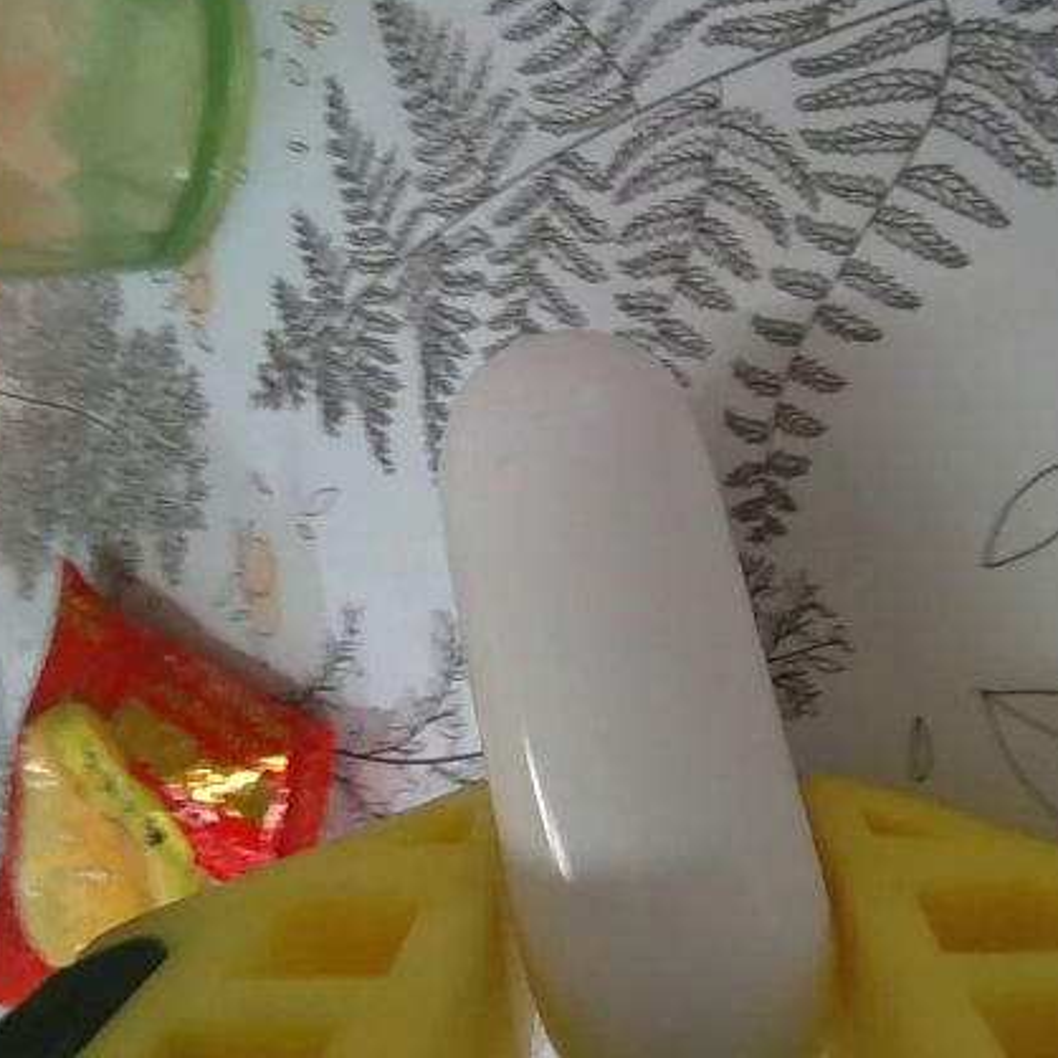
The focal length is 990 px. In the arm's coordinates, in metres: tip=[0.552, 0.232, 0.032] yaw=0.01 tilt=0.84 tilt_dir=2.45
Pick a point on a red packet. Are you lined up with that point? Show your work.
Red packet: pixel (163, 780)
Where the gripper would land if it went straight down: (749, 795)
Offset right in the image ≈ -0.096 m
Offset up in the image ≈ -0.009 m
Image right, in the arm's axes = (cos(yaw), sin(yaw)) = (cos(0.01), sin(0.01)) = (1.000, 0.010)
Image up, in the arm's axes = (-sin(yaw), cos(yaw)) = (-0.010, 1.000)
Move = offset right × image right + offset up × image up = -0.096 × (1.000, 0.010) + (-0.009) × (-0.010, 1.000) = (-0.096, -0.010) m
Target = tip + move = (0.552, 0.232) + (-0.096, -0.010) = (0.456, 0.222) m
Length of the move = √((-0.096)² + (-0.010)²) = 0.097 m
Lined up (within 0.02 m)? 0.097 ≥ 0.02, so no
